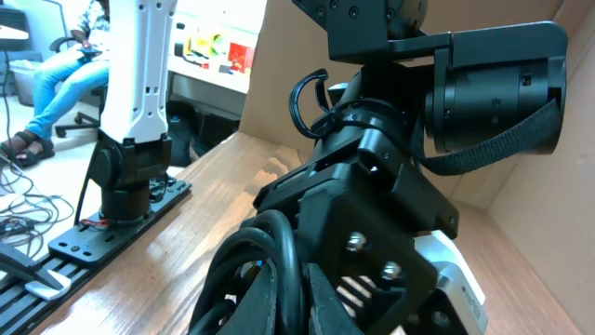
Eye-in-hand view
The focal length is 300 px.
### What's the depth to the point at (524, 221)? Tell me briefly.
The camera is 723mm from the point at (524, 221).

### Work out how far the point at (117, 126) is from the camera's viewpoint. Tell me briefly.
That's 356mm.

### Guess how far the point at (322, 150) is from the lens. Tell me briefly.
Approximately 170mm.

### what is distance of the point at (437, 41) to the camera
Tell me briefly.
Around 165mm.

